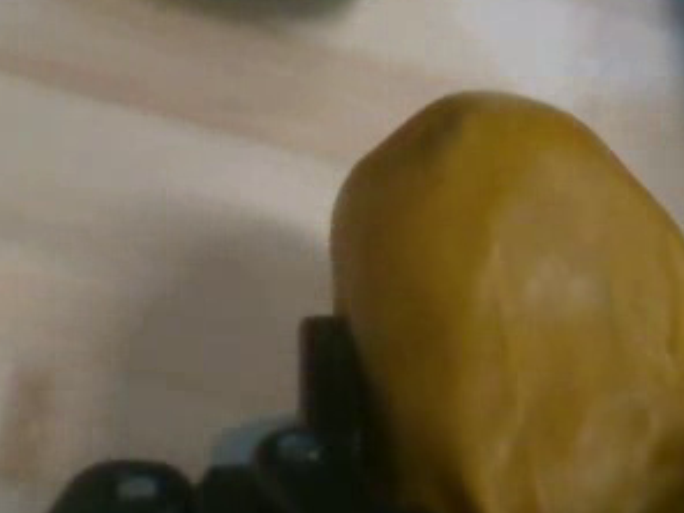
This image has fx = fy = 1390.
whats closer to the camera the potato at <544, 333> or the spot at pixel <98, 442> potato at <544, 333>
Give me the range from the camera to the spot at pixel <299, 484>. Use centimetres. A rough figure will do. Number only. 13
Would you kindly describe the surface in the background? It is a pale, light-brown surface with faint streaks that look like wood grain.
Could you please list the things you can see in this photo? Rounded yellow object, black gripper parts, blurry green object
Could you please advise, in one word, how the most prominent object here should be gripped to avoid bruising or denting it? Gently
